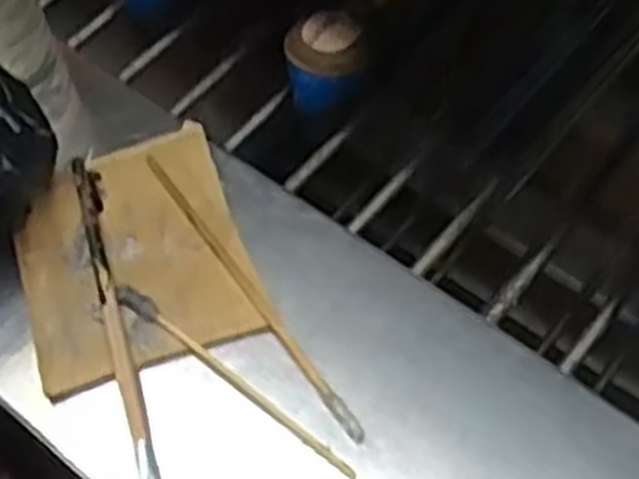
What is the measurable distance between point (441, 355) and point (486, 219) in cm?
46.6

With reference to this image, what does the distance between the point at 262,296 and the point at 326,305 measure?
4.5 cm

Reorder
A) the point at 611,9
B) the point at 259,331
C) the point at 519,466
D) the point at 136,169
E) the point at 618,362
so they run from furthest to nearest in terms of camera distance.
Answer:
the point at 611,9 > the point at 618,362 > the point at 136,169 > the point at 259,331 > the point at 519,466

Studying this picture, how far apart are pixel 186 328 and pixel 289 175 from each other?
174 mm

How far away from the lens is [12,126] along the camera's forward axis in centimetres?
68.6

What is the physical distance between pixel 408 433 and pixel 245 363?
0.117 meters

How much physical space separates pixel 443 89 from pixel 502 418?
549 millimetres

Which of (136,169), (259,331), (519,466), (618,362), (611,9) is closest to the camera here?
(519,466)

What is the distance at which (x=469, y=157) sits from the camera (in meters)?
1.142

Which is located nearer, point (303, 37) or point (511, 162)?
point (303, 37)

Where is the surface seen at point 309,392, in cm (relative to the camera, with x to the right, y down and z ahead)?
(-0.6, 9.8, 63.8)

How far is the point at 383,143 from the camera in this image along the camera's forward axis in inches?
41.44

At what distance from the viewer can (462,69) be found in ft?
3.581

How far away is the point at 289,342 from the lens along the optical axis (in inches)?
25.90

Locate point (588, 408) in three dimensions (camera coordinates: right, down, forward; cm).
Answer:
(16.9, 10.6, 61.8)

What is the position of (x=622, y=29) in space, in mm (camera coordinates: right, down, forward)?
(351, -243, 1119)

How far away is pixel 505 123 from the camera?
1145 mm

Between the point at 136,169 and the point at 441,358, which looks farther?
the point at 136,169

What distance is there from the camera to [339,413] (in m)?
0.625

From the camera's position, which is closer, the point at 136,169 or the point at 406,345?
the point at 406,345

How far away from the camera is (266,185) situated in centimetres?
74.6

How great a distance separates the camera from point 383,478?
23.76 inches

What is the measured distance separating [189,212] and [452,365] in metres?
0.218
